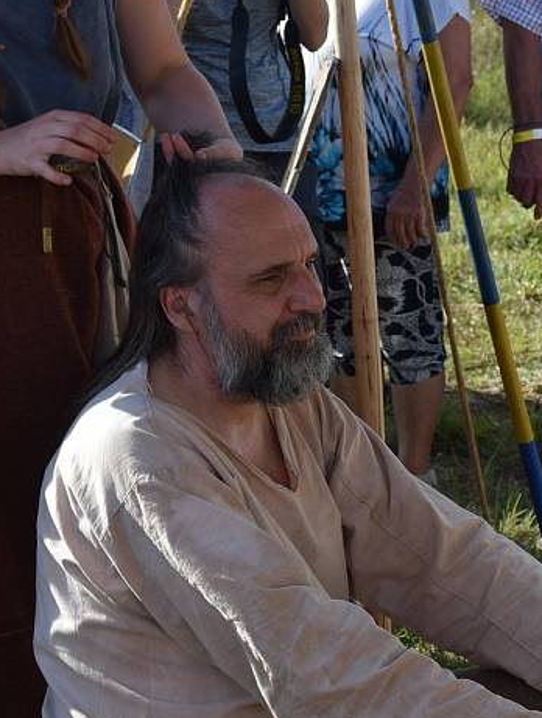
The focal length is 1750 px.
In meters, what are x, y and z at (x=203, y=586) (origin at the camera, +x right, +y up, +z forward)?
(-0.09, -0.29, 2.25)

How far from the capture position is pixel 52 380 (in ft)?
8.35

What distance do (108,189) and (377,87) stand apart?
6.05ft

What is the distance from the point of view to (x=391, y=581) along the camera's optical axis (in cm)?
268

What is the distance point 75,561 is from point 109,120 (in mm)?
718

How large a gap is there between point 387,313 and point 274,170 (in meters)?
0.77

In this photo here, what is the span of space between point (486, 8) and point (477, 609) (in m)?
2.26

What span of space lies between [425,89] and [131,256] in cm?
202

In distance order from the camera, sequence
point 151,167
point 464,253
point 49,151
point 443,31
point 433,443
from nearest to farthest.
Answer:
point 49,151 → point 151,167 → point 443,31 → point 433,443 → point 464,253

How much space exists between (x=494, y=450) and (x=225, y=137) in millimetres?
2720

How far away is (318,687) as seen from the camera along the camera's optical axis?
2250 mm

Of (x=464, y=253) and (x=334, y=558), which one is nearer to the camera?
(x=334, y=558)

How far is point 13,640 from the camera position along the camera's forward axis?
2574mm

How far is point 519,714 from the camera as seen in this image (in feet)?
7.57

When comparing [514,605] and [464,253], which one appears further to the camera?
[464,253]

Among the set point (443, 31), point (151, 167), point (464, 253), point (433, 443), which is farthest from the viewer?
point (464, 253)

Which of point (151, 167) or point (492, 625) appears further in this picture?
point (151, 167)

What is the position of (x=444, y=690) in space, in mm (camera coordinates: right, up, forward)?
(226, -432, 2301)

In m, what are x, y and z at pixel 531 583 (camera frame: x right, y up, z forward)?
(0.39, -0.34, 2.64)

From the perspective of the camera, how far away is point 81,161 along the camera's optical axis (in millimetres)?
2380

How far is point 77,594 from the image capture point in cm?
233

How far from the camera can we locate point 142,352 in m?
2.48

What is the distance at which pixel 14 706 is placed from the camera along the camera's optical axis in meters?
2.61
